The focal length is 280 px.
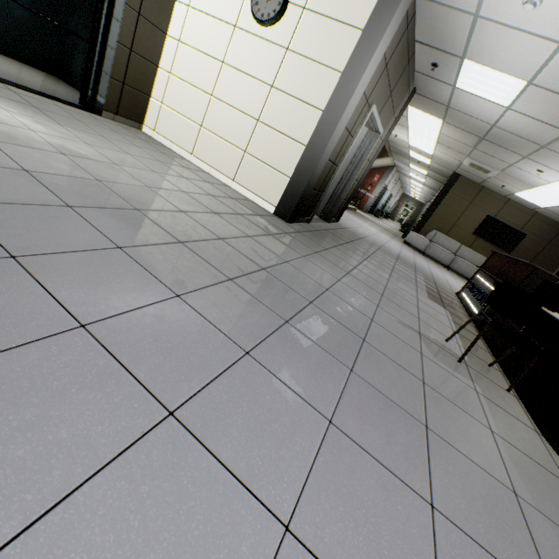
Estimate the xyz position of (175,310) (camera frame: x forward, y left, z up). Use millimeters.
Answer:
(1422, 531, -158)

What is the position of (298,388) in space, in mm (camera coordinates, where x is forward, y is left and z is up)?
(1363, -92, -530)

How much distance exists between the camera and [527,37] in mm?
3307

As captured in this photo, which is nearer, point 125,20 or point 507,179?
point 125,20

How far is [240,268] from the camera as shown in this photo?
7.25 ft

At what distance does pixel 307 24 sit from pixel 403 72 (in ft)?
6.96

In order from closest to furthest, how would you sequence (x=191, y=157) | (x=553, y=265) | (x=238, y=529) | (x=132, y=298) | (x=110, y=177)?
1. (x=238, y=529)
2. (x=132, y=298)
3. (x=110, y=177)
4. (x=191, y=157)
5. (x=553, y=265)

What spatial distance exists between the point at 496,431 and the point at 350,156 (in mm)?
5589

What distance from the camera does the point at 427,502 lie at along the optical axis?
45.3 inches

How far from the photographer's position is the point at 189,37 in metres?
4.62

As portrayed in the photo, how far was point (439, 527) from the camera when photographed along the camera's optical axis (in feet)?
3.53

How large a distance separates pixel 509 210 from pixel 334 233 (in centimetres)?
919

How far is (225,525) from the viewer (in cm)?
77

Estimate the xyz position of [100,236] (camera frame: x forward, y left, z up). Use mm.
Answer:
(1673, 1069, 259)

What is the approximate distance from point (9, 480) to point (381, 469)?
1.23 meters

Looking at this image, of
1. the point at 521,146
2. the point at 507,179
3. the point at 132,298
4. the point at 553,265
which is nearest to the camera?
the point at 132,298

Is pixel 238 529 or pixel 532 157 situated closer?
pixel 238 529

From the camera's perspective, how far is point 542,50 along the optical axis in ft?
11.0

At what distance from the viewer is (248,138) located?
14.8ft

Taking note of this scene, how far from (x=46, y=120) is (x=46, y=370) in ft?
11.5

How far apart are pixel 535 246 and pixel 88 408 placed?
557 inches

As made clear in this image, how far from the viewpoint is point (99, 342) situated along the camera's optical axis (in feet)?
3.48

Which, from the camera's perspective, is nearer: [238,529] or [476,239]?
[238,529]
